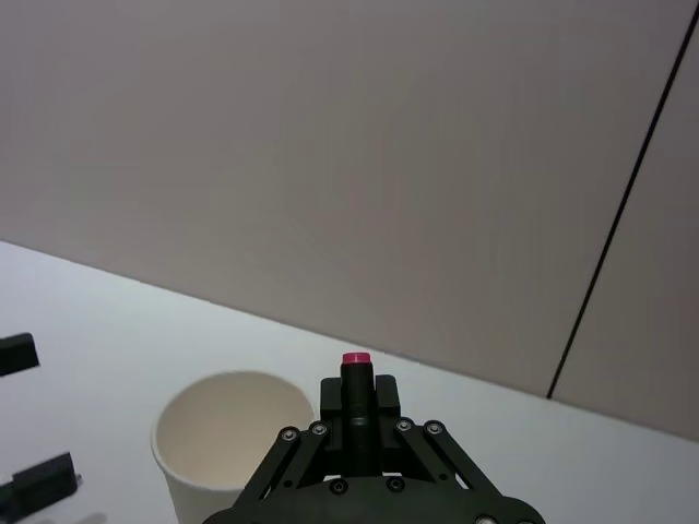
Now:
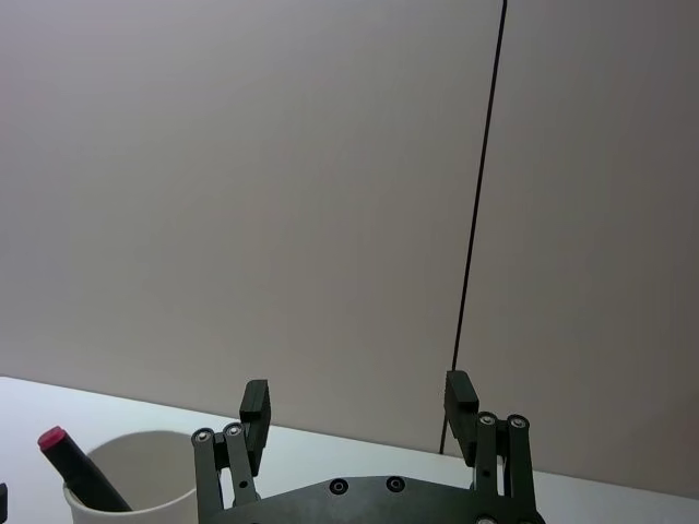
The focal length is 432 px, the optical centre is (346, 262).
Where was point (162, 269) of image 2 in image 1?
[240, 165]
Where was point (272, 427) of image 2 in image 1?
[357, 347]
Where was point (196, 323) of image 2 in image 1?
[277, 229]
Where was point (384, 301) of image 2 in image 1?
[508, 221]
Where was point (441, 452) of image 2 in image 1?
[549, 396]
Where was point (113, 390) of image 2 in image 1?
[193, 291]
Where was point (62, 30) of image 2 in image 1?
out of view
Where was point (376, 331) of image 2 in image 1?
[491, 255]
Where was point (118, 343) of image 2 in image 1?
[196, 244]
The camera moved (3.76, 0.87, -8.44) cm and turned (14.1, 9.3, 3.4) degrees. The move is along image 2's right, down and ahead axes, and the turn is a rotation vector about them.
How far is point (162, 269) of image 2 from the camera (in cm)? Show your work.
Same point in image 1: (240, 165)
Lens distortion: small
With the camera's turn undone = (240, 165) rotated by (-14.1, -9.3, -3.4) degrees = (162, 279)
Disparity in y = 279 - 269 = 10 px
Pixels from centre = 279 - 262 = 17 px
Depth = (focal length × move down - pixels from centre × move ahead) / disparity = (432 × 0.87 - 17 × (-8.44)) / 10 = (375.84 - (-143.48)) / 10 = 519.32 / 10 = 51.9 cm
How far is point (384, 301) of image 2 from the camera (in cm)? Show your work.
Same point in image 1: (508, 221)
Lens distortion: small
With the camera's turn undone = (508, 221) rotated by (-14.1, -9.3, -3.4) degrees = (433, 320)
Disparity in x = 433 - 384 = 49 px
Pixels from centre = 433 - 346 = 87 px
Depth = (focal length × move right - pixels from centre × move ahead) / disparity = (432 × 3.76 - 87 × (-8.44)) / 49 = (1624.32 - (-734.28)) / 49 = 2358.6 / 49 = 48.1 cm
